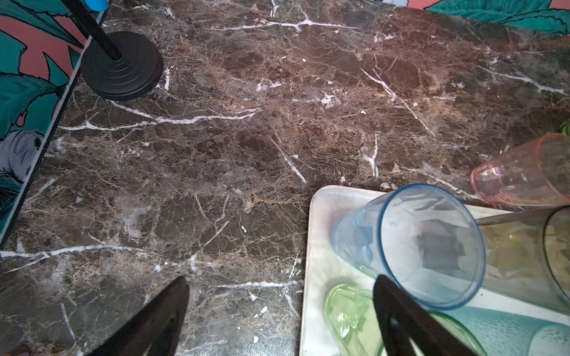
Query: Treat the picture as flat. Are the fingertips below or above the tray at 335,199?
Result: below
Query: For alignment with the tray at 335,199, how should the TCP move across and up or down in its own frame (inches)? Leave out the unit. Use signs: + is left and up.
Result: [-3.2, -3.0]
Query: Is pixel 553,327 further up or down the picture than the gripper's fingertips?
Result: down
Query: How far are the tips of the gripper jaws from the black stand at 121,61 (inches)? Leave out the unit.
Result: 14.8
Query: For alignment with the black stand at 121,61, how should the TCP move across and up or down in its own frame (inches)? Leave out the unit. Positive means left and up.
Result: [9.3, 3.6]
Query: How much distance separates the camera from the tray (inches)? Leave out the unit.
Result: 11.4
